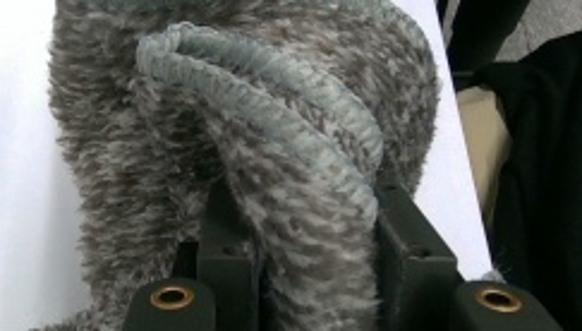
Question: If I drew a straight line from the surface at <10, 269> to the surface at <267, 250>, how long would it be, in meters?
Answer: Around 0.154 m, point to point.

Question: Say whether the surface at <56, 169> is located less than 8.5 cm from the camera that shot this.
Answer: Nope

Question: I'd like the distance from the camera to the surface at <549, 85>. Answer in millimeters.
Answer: It's about 361 mm away.

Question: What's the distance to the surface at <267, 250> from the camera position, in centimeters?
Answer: Roughly 8.2 cm.

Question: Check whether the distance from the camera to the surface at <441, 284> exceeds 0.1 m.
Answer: Nope

